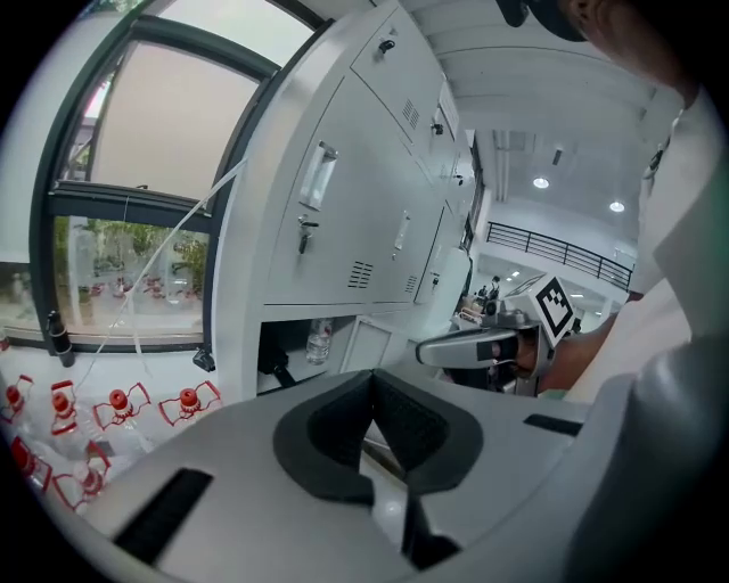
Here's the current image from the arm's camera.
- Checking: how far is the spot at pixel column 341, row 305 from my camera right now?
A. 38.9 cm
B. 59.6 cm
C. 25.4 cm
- A.
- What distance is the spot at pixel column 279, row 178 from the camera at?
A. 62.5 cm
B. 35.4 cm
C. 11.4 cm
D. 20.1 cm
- D.
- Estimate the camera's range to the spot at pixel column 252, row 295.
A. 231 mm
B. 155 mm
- A.
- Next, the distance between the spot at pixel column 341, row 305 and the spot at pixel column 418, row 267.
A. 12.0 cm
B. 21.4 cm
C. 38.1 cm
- C.
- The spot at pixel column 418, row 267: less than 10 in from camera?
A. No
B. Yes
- A.
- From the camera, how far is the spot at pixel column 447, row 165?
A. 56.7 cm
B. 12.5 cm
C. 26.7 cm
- A.
